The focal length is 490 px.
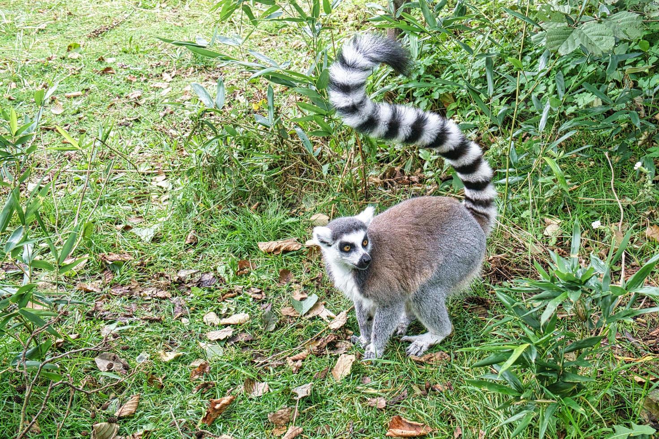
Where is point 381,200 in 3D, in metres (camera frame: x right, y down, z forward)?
(0.41, -0.15, 3.88)

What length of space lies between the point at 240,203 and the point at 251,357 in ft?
4.81

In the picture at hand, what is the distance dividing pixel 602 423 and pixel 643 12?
92.9 inches

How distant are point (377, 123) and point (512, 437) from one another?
163cm

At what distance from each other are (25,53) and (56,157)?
8.67 ft

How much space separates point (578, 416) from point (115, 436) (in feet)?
7.23

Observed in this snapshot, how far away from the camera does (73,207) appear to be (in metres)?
3.88

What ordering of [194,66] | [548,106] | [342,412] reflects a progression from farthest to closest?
[194,66], [548,106], [342,412]

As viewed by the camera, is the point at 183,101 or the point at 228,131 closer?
the point at 228,131

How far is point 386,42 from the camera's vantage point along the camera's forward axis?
8.71 ft

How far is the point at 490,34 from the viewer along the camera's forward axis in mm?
4160

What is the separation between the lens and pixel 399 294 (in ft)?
9.43

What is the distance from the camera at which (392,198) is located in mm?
3895

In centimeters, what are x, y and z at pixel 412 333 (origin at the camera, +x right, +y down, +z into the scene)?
(53, 73, 313)

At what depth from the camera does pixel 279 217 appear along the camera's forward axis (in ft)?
12.5

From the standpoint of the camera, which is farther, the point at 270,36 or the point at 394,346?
the point at 270,36

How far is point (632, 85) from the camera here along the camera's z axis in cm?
356

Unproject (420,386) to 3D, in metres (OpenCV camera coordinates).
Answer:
(0.49, 0.91, 2.66)

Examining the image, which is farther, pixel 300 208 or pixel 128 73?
pixel 128 73

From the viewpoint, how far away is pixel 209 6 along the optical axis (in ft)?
23.9

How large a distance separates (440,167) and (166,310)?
2.35 m

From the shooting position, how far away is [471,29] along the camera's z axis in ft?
10.6

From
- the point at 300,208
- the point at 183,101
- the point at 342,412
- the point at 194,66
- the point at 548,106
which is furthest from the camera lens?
the point at 194,66
